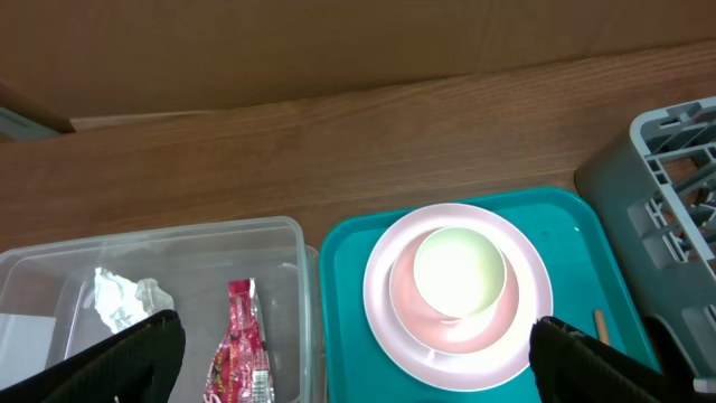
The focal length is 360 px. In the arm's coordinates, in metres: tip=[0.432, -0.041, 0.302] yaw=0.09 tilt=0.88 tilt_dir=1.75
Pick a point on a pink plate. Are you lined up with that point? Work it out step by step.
Pink plate: at (461, 373)
Spot straight below the gripper: (390, 354)
Error right in the image ≈ 0.067 m
Error up in the image ≈ -0.017 m
Image right, in the arm's axes = (cos(yaw), sin(yaw)) = (cos(0.09), sin(0.09)) = (0.996, 0.090)
Image up, in the arm's axes = (-sin(yaw), cos(yaw)) = (-0.090, 0.996)
Move = error right * image right + error up * image up = 0.067 * (0.996, 0.090) + (-0.017) * (-0.090, 0.996) = (0.068, -0.011) m
New position = tip + move = (0.432, -0.041) + (0.068, -0.011) = (0.500, -0.052) m
Length of the move = sqrt(0.068^2 + (-0.011)^2) = 0.069 m
Lined up (within 0.02 m)? 0.069 >= 0.02, so no
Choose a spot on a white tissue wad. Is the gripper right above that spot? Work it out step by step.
White tissue wad: at (128, 301)
Spot straight below the gripper: (390, 354)
Error right in the image ≈ -0.259 m
Error up in the image ≈ 0.046 m
Image right, in the arm's axes = (cos(yaw), sin(yaw)) = (cos(0.09), sin(0.09)) = (0.996, 0.090)
Image up, in the arm's axes = (-sin(yaw), cos(yaw)) = (-0.090, 0.996)
Move = error right * image right + error up * image up = -0.259 * (0.996, 0.090) + 0.046 * (-0.090, 0.996) = (-0.262, 0.023) m
New position = tip + move = (0.432, -0.041) + (-0.262, 0.023) = (0.170, -0.018) m
Length of the move = sqrt((-0.262)^2 + 0.023^2) = 0.263 m
Lined up (within 0.02 m)? 0.263 >= 0.02, so no
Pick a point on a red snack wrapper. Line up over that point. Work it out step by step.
Red snack wrapper: at (239, 382)
Spot straight below the gripper: (390, 354)
Error right in the image ≈ -0.149 m
Error up in the image ≈ -0.027 m
Image right, in the arm's axes = (cos(yaw), sin(yaw)) = (cos(0.09), sin(0.09)) = (0.996, 0.090)
Image up, in the arm's axes = (-sin(yaw), cos(yaw)) = (-0.090, 0.996)
Move = error right * image right + error up * image up = -0.149 * (0.996, 0.090) + (-0.027) * (-0.090, 0.996) = (-0.146, -0.040) m
New position = tip + move = (0.432, -0.041) + (-0.146, -0.040) = (0.286, -0.081) m
Length of the move = sqrt((-0.146)^2 + (-0.040)^2) = 0.151 m
Lined up before the move (within 0.02 m)? 0.151 >= 0.02, so no
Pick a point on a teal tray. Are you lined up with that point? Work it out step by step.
Teal tray: at (550, 214)
Spot straight below the gripper: (390, 354)
Error right in the image ≈ 0.182 m
Error up in the image ≈ 0.144 m
Image right, in the arm's axes = (cos(yaw), sin(yaw)) = (cos(0.09), sin(0.09)) = (0.996, 0.090)
Image up, in the arm's axes = (-sin(yaw), cos(yaw)) = (-0.090, 0.996)
Move = error right * image right + error up * image up = 0.182 * (0.996, 0.090) + 0.144 * (-0.090, 0.996) = (0.168, 0.160) m
New position = tip + move = (0.432, -0.041) + (0.168, 0.160) = (0.600, 0.119) m
Length of the move = sqrt(0.168^2 + 0.160^2) = 0.232 m
Lined up (within 0.02 m)? 0.232 >= 0.02, so no
